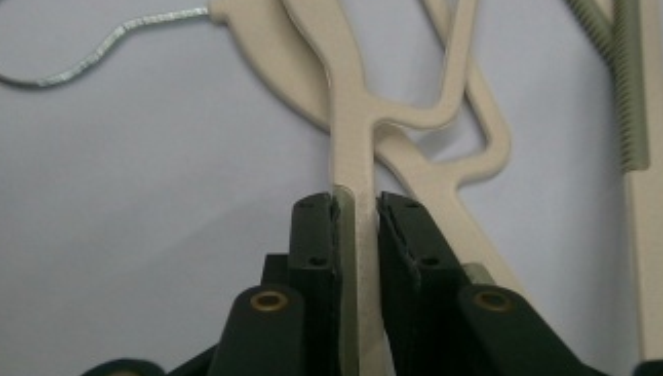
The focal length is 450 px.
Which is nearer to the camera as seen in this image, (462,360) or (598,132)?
(462,360)

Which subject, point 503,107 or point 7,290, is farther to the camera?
point 503,107

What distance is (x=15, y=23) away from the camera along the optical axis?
0.143 metres

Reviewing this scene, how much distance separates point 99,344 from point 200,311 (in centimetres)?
2.6

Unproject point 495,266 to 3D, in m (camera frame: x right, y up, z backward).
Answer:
(0.037, -0.018, -0.103)

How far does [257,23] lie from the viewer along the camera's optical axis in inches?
5.32

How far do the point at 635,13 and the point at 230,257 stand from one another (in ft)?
0.452

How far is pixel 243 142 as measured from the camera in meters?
0.131

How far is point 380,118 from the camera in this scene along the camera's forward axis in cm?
11.3

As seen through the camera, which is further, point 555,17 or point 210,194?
point 555,17

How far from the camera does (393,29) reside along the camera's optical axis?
149 mm

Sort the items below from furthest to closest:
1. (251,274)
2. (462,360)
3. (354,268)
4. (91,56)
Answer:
(91,56) > (251,274) > (354,268) > (462,360)

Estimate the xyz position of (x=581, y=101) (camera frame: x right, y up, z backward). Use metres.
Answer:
(0.075, 0.026, -0.139)

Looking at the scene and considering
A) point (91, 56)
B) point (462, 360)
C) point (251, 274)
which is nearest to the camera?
point (462, 360)

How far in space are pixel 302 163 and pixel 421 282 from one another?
6.3 centimetres

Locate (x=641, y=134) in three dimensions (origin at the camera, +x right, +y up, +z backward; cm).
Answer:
(7.8, 1.3, -11.7)

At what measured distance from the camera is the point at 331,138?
10.9cm

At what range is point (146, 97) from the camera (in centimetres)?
13.5

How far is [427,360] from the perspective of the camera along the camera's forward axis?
7.7cm

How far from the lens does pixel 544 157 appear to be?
0.441ft

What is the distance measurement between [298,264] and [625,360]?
0.076 meters

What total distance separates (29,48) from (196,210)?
0.080 m

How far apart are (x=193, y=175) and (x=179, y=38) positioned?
0.162ft
